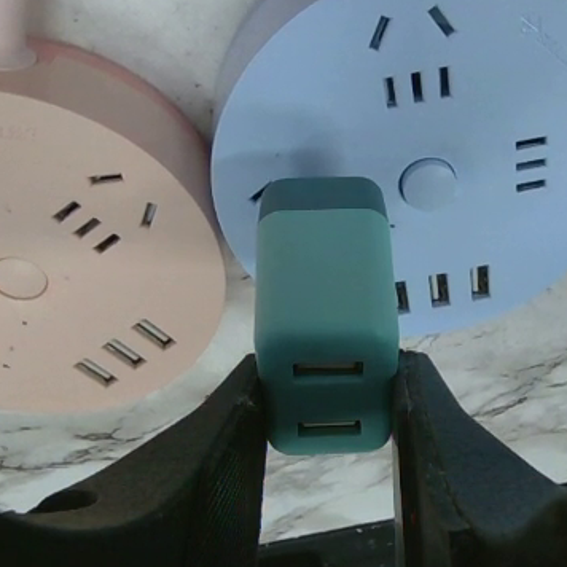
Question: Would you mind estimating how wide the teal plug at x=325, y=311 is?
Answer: It measures about 25 mm.

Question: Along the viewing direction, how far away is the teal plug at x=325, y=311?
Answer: I'd estimate 123 mm.

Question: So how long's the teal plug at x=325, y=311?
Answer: Roughly 55 mm at its longest.

